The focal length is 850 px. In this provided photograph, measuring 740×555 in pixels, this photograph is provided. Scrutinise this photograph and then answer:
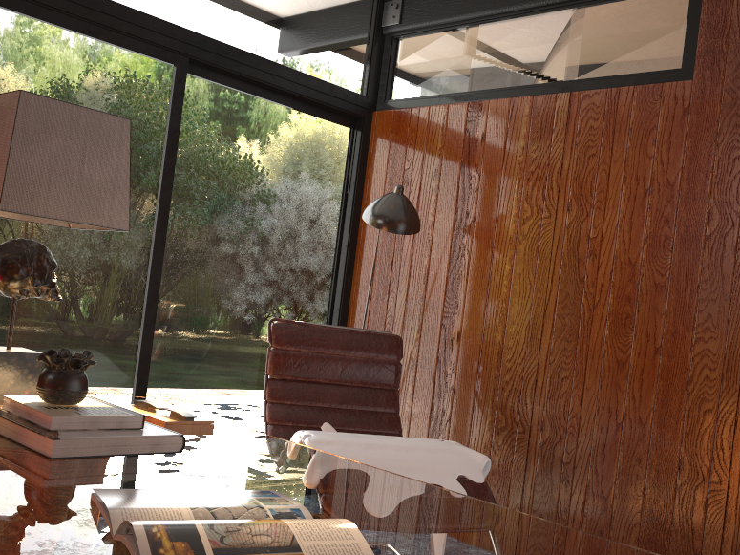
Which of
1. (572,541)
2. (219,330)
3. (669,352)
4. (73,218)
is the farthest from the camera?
(219,330)

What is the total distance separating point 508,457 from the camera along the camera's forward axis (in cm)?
353

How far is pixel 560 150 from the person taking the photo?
3.52 metres

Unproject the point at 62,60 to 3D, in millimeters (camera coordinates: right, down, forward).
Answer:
(-1144, -807, 3219)

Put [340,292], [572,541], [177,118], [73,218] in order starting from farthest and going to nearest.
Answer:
[340,292]
[177,118]
[73,218]
[572,541]

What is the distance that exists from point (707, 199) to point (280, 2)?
6.84 feet

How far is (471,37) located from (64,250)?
2055mm

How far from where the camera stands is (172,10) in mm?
3526

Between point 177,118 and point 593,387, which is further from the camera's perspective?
point 177,118

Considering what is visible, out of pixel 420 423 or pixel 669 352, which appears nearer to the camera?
pixel 669 352

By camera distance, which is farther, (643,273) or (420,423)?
(420,423)

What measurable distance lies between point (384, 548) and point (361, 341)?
92.8 inches

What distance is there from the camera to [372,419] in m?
3.47

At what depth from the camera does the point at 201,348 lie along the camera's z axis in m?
3.78

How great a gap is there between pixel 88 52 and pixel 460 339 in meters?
1.93

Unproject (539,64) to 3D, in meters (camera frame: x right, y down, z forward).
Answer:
(0.74, -0.93, 3.69)

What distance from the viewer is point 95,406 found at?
180cm

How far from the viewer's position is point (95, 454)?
162cm

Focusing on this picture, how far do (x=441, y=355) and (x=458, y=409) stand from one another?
0.26m

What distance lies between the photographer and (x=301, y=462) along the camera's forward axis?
1.80m

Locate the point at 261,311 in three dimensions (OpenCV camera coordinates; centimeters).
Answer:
(-51, 16, 400)

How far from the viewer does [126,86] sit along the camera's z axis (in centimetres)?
340

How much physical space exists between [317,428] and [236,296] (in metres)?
0.84
